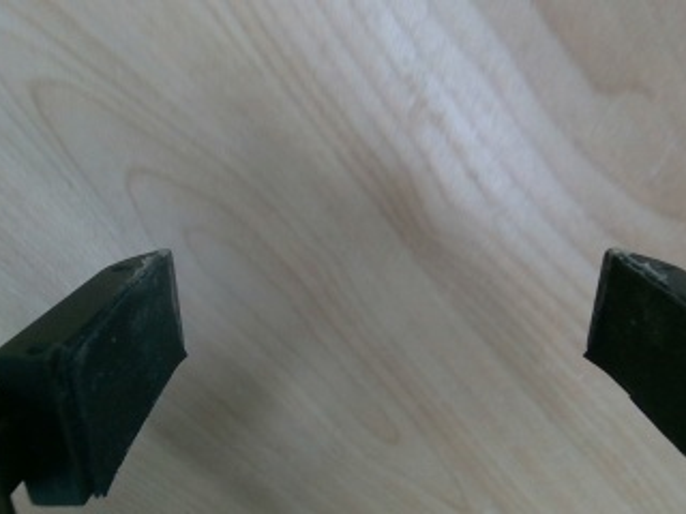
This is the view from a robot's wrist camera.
What's the distance to the spot at pixel (584,260) from the camera position in cm? Answer: approximately 14.6 centimeters
distance camera the spot at pixel (144,290)
(Unit: cm) Answer: approximately 8.1 centimeters
camera to the spot at pixel (506,172) distance pls
(Unit: cm) Answer: approximately 13.5 centimeters
The spot at pixel (129,266) nearer to the lens than the spot at pixel (18,155)? Answer: yes
